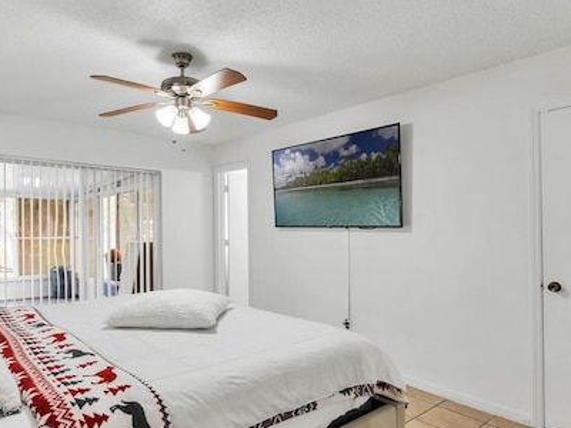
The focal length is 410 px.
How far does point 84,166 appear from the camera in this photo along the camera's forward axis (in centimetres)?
397

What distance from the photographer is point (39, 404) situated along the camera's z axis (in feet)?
3.66

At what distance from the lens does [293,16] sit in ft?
7.08

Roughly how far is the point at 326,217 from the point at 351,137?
75 cm

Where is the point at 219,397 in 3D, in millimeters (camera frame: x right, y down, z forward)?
(-242, 659, 1411)

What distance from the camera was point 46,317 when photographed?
2.30m

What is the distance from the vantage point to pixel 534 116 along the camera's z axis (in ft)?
9.41

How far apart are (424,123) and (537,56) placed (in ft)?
2.54

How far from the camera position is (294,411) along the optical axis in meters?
1.62

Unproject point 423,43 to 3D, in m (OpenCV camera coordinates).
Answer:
(0.79, -1.00, 2.59)

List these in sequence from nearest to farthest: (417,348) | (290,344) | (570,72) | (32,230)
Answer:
(290,344)
(570,72)
(417,348)
(32,230)

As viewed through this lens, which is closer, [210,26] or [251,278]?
[210,26]

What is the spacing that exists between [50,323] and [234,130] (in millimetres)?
2875

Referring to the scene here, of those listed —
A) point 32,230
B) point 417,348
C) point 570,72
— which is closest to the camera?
point 570,72

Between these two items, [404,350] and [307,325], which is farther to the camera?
[404,350]

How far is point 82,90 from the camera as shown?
2997 millimetres

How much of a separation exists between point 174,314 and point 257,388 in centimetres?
81

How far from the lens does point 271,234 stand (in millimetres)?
4489

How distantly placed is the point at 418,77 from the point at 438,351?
205 centimetres

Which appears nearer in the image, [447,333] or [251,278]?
[447,333]

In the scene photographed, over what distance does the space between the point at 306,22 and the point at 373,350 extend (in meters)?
1.72

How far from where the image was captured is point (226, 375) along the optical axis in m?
1.51

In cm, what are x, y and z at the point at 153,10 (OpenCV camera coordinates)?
(-66, -99, 198)
